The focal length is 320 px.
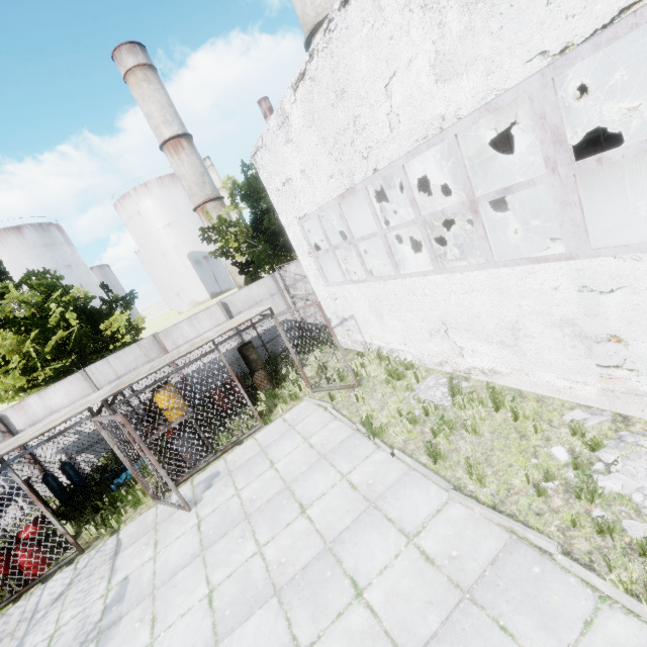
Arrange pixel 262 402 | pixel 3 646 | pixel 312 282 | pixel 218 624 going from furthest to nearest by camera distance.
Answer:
pixel 312 282
pixel 262 402
pixel 3 646
pixel 218 624

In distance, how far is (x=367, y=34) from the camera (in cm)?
553

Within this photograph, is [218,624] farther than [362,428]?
No

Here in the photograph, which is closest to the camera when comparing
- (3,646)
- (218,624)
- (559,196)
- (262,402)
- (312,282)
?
(559,196)

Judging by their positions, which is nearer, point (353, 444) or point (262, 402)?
point (353, 444)

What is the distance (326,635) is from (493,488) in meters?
3.11

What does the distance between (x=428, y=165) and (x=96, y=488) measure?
56.1 feet

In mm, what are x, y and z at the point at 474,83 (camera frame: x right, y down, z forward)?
(2137, -3395, 4574)

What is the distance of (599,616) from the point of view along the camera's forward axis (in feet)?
10.8

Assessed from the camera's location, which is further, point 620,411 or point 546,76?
point 620,411

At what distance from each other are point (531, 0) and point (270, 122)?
722 cm

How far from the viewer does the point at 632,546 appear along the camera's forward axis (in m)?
3.69

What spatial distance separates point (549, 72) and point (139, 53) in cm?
6848

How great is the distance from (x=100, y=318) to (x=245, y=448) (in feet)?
32.8

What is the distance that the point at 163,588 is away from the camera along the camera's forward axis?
606 cm

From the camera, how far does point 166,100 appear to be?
52.6 m

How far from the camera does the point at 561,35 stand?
11.9ft

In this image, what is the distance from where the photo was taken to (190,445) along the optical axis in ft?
30.2

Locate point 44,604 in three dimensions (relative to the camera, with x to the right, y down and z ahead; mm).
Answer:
(-6121, 6165, 7109)

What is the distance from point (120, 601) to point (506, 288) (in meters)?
9.37

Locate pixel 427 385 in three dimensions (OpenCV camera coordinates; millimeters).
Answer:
(2648, 1589, 8266)

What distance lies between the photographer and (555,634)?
3.32 m

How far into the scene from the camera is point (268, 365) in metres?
15.4
